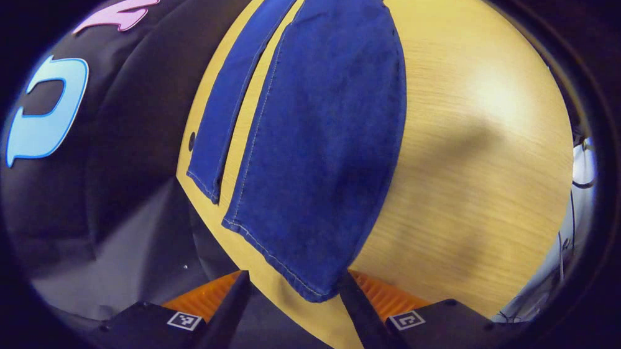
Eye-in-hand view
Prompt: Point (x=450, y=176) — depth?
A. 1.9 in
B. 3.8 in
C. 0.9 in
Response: B. 3.8 in

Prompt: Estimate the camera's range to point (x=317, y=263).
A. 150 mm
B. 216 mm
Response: A. 150 mm

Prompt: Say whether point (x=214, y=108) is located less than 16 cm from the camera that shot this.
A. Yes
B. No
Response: B. No

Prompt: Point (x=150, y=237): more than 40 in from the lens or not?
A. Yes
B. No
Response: B. No

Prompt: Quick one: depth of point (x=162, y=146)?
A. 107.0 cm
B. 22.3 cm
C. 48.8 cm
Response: C. 48.8 cm

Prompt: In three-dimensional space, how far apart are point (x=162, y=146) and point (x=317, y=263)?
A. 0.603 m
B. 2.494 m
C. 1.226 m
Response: A. 0.603 m

